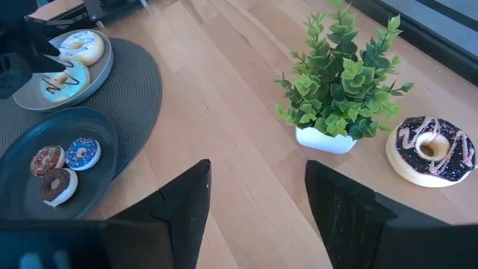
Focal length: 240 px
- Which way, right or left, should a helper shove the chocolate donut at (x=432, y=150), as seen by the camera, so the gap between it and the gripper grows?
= right
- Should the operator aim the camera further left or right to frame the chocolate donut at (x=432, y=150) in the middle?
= right
